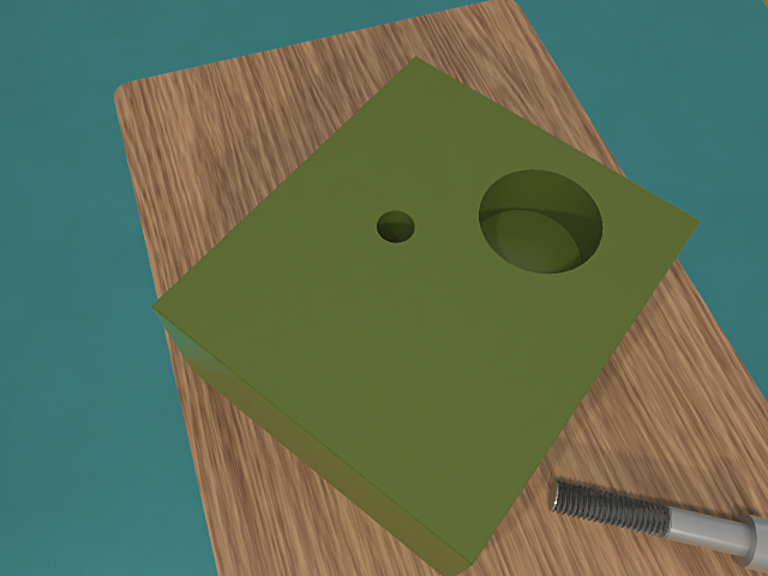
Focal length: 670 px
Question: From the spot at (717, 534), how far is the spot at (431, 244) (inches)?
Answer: 5.7 in.

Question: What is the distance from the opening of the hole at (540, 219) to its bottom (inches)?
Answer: 1.1 in.

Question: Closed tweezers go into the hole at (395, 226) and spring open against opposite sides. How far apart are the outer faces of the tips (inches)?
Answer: 0.5 in.

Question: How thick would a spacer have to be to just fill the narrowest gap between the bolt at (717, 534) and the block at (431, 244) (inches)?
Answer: 0.4 in.

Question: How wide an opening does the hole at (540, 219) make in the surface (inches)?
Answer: 1.8 in.

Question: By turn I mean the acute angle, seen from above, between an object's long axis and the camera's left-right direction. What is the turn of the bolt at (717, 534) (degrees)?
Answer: 13°.

